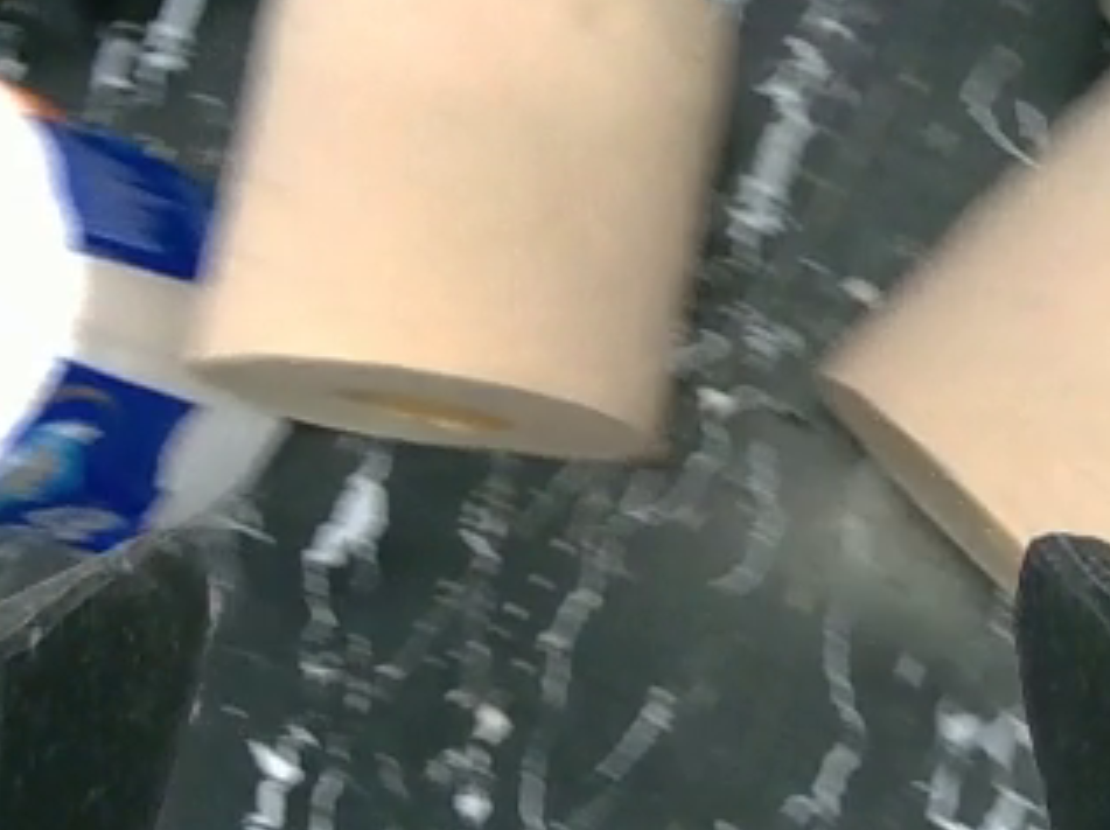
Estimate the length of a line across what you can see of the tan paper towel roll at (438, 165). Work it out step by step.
Physical size: about 10.5 cm
Edges: (243, 127), (703, 217)
Apparent size = sqrt((703 - 243)^2 + (217 - 127)^2) = 469 px
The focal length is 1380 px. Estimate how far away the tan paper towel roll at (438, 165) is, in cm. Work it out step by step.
Distance from the camera = focal length * physical size / apparent size = 1380 * 10.5 / 469 = 30.9 cm
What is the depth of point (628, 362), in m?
0.303
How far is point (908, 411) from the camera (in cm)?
27.2
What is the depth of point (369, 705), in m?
0.378
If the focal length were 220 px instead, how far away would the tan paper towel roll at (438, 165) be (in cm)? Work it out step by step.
Distance from the camera = focal length * physical size / apparent size = 220 * 10.5 / 469 = 4.9 cm
